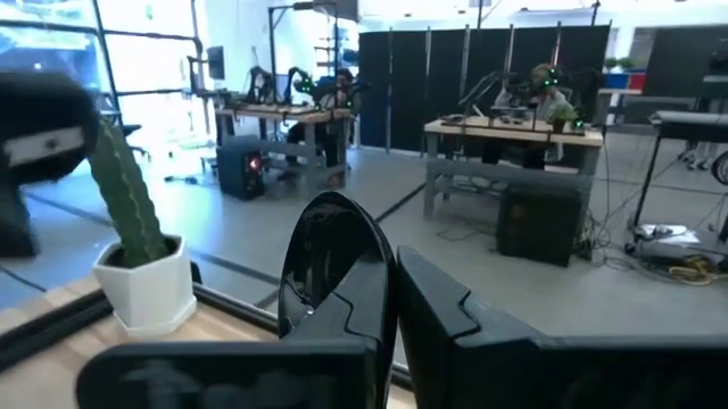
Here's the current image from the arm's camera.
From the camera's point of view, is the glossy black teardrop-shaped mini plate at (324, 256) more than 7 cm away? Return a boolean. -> true
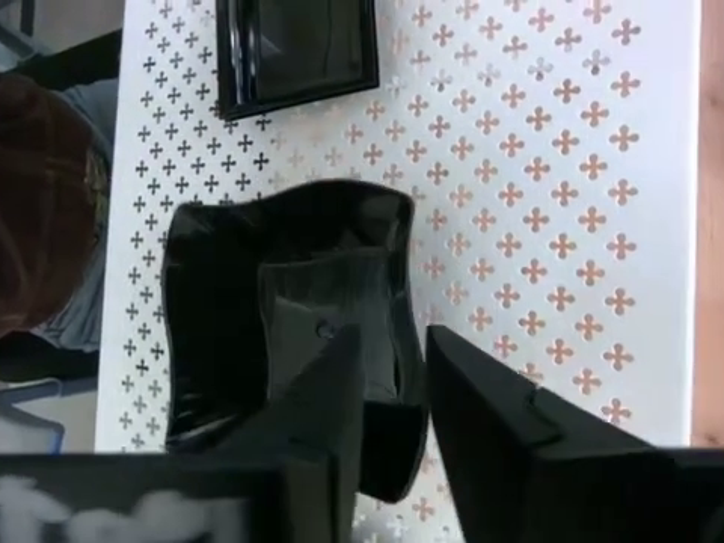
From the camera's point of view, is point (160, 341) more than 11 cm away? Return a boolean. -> true
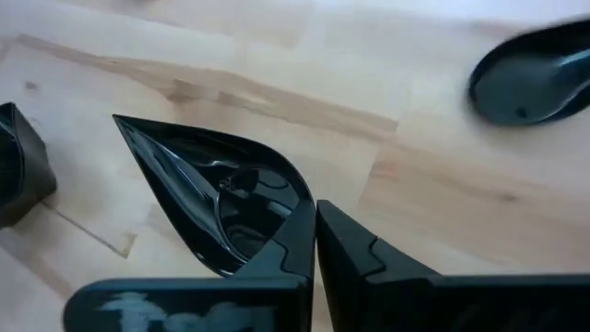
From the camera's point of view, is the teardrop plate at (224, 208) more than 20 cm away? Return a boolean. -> false
